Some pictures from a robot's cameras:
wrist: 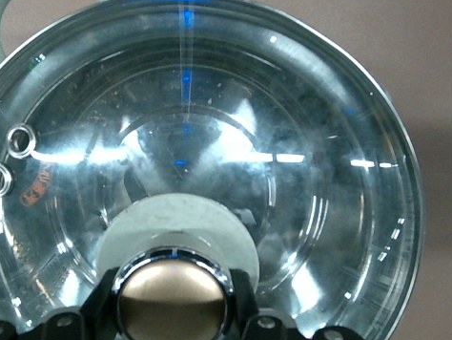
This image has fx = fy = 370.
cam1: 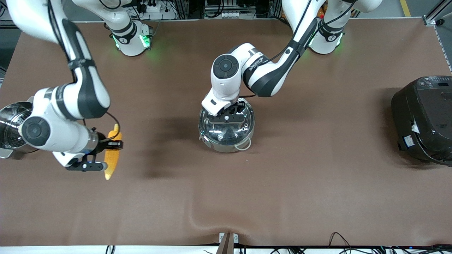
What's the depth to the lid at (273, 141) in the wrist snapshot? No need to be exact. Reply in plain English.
Approximately 22 cm.
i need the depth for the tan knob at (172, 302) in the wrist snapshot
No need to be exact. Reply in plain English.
Roughly 13 cm.
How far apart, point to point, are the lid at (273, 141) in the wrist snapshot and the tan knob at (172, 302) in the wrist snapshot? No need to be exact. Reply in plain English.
Around 12 cm.
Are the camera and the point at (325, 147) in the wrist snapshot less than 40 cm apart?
yes
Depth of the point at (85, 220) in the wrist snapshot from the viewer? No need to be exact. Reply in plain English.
That's 21 cm.
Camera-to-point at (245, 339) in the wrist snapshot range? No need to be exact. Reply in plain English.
Roughly 11 cm.
